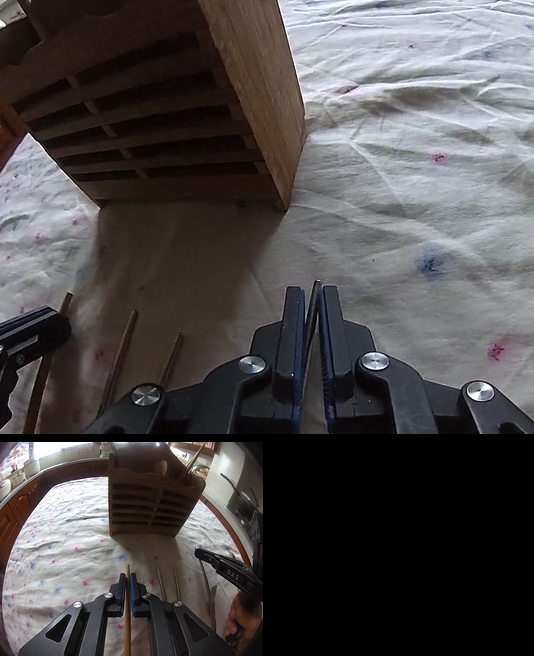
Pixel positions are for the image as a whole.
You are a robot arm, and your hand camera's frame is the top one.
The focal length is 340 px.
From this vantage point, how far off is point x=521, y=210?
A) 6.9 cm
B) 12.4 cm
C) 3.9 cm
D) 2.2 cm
B)
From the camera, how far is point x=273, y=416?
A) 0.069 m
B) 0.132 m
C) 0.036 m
A)
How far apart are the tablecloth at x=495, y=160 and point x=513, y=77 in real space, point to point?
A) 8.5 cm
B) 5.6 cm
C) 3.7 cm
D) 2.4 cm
A)
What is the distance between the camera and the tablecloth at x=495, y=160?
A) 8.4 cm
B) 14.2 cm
B)
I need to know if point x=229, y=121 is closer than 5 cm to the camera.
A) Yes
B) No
B)
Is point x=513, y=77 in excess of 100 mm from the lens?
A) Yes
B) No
A)
